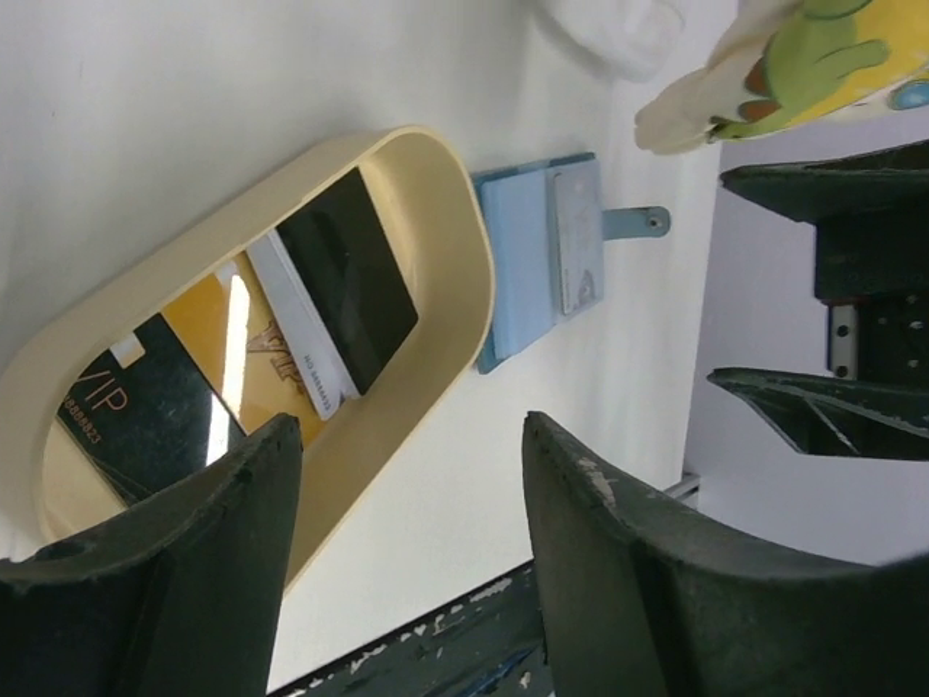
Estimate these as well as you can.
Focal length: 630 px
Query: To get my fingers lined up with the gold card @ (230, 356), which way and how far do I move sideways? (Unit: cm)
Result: left: 6.1 cm
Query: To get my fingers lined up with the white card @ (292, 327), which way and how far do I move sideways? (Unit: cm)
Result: left: 4.3 cm
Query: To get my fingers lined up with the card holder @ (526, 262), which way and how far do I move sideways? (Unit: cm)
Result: right: 6.4 cm
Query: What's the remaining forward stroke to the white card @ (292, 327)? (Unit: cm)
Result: 6.9 cm
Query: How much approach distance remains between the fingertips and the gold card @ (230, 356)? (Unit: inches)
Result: 2.1 in
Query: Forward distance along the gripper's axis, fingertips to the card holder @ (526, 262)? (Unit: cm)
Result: 18.1 cm
